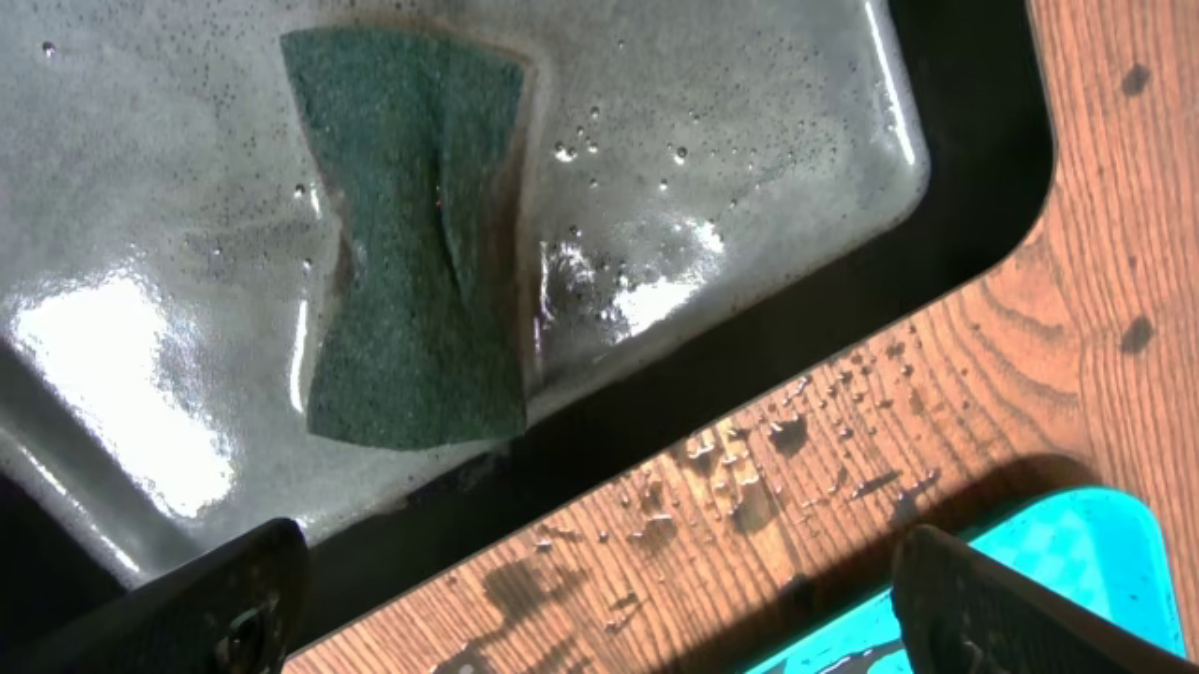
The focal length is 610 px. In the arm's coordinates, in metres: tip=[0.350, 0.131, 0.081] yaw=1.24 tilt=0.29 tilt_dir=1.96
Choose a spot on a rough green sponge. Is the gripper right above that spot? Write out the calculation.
Rough green sponge: at (405, 94)
Spot straight below the gripper: (536, 383)
Error right in the picture ~ -0.028 m
Error up in the picture ~ 0.073 m
Picture right, in the arm's axes = (cos(yaw), sin(yaw)) = (cos(1.24), sin(1.24)) = (0.325, 0.946)
Picture up, in the arm's axes = (-sin(yaw), cos(yaw)) = (-0.946, 0.325)
Move = error right * picture right + error up * picture up = -0.028 * (0.325, 0.946) + 0.073 * (-0.946, 0.325) = (-0.078, -0.003) m
Target = tip + move = (0.350, 0.131) + (-0.078, -0.003) = (0.272, 0.128) m
Distance to move = sqrt((-0.078)**2 + (-0.003)**2) = 0.078 m
Lined up (within 0.02 m)? 0.078 >= 0.02, so no
